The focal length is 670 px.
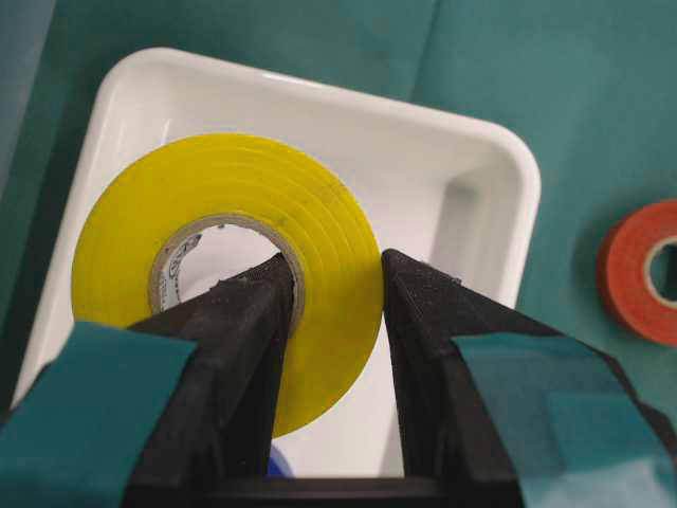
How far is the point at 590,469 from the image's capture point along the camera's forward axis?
0.235 ft

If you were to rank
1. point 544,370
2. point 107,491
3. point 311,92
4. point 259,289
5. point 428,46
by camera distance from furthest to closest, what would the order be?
point 428,46, point 311,92, point 259,289, point 544,370, point 107,491

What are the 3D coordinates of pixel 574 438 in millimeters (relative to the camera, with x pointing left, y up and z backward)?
(-28, -21, -76)

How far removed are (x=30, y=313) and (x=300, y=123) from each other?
0.181 m

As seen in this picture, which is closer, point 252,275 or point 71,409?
point 71,409

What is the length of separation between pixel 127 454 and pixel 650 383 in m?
0.344

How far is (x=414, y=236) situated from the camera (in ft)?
1.208

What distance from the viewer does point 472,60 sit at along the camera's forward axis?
0.371 metres

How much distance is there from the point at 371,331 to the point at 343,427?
22.0 centimetres

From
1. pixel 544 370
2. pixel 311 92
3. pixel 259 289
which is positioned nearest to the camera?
pixel 544 370

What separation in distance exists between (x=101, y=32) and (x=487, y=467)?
0.373 meters

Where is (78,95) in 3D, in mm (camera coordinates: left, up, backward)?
(141, 87, -380)

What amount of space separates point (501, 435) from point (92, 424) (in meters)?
0.047

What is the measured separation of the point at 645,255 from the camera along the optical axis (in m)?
0.344

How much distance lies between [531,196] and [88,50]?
257 mm

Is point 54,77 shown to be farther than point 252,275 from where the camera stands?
Yes

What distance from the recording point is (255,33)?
376 millimetres

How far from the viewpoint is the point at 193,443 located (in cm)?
7.5

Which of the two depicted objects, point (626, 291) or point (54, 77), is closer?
point (626, 291)

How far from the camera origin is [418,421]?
0.368 feet

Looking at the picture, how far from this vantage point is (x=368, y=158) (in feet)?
1.205

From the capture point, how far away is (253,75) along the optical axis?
336mm

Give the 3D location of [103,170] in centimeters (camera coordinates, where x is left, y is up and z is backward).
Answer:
(11.5, 4.0, -34.4)
